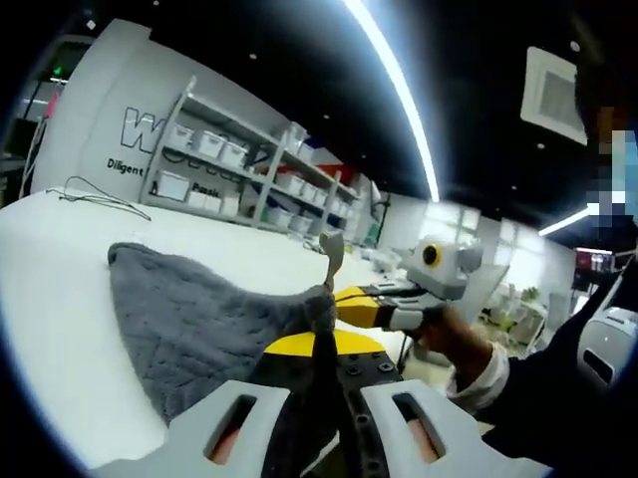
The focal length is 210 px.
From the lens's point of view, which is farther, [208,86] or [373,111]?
[373,111]

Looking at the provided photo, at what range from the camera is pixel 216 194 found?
269.3 cm

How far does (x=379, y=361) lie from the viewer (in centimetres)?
7.5

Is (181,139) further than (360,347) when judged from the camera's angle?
Yes

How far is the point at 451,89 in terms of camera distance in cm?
170.3

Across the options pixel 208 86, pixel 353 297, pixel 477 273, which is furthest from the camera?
pixel 208 86

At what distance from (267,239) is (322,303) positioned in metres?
1.04

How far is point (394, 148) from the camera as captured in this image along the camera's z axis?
3.67 meters

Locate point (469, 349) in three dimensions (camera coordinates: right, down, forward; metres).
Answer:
(0.195, 0.148, 0.204)

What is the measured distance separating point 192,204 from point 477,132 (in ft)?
13.22

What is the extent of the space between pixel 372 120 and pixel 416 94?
1.01 meters

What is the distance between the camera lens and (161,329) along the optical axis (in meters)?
0.14

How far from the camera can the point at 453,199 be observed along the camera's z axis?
502.5 cm

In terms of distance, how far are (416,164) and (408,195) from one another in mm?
1988

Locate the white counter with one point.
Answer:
(59, 328)

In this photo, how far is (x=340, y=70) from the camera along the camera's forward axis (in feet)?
6.64

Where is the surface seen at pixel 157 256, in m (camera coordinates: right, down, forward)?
(-0.245, 0.026, 0.242)

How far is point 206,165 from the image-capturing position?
2.38 meters
